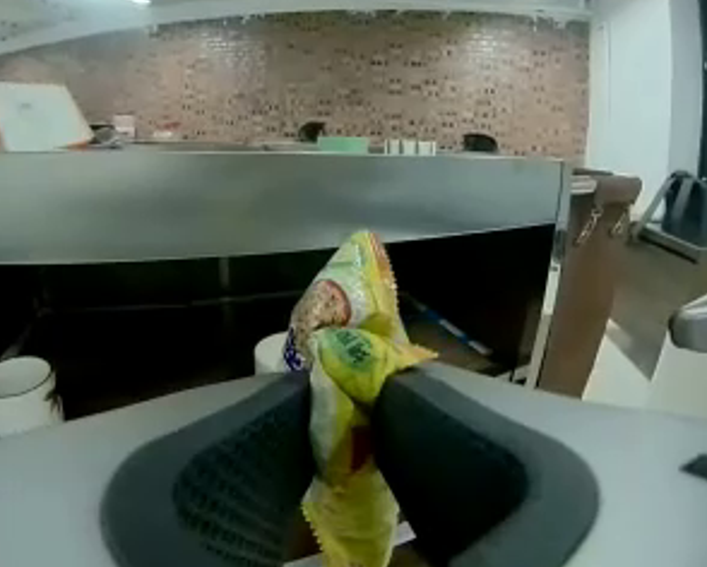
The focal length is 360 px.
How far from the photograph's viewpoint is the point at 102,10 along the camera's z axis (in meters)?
2.972

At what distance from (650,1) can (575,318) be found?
10.173 ft

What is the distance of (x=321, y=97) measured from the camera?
3.307m

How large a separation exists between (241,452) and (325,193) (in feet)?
0.746

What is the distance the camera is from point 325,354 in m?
0.105

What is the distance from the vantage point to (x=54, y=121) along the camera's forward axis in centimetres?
24.1

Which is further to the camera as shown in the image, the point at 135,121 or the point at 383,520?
the point at 135,121

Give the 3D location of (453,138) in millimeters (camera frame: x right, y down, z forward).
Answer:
(1021, -1421, 3360)

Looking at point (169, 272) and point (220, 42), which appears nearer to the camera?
point (169, 272)

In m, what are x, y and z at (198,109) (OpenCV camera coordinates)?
(-1.692, -1.825, 3.391)

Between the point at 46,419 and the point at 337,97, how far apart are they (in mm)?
3619

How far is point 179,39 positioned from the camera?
3131 millimetres

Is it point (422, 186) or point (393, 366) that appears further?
point (422, 186)

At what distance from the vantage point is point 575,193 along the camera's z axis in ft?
1.455

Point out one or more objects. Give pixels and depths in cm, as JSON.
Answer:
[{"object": "crinkled yellow snack packet", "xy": [349, 347], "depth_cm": 10.5}]

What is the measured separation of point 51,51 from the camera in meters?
3.215

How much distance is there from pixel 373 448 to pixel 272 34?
403.4cm

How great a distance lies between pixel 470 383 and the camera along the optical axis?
87 mm
